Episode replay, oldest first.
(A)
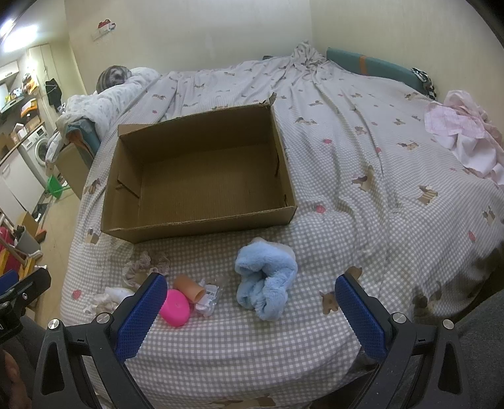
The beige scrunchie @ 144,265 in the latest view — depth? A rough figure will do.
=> approximately 10 inches
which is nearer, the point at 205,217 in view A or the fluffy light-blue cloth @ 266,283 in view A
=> the fluffy light-blue cloth @ 266,283 in view A
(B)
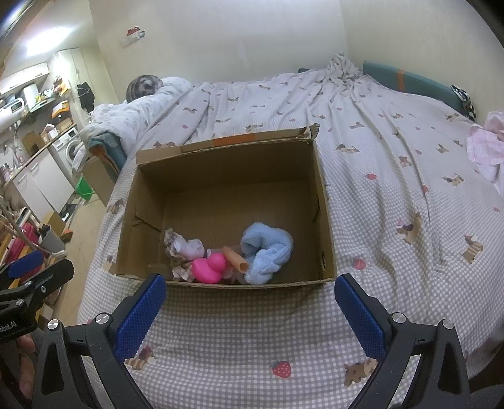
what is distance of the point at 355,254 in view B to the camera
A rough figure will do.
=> approximately 11 inches
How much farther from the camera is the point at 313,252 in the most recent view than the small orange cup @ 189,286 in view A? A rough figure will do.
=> 2 inches
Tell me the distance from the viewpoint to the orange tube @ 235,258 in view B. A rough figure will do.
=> approximately 10 inches
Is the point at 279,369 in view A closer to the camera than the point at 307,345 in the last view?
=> yes
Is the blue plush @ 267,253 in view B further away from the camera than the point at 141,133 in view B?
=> no
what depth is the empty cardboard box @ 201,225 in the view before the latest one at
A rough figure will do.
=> approximately 10 inches
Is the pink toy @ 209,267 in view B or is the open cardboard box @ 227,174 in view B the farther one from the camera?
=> the open cardboard box
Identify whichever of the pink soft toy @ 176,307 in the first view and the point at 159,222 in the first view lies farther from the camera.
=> the point at 159,222 in the first view
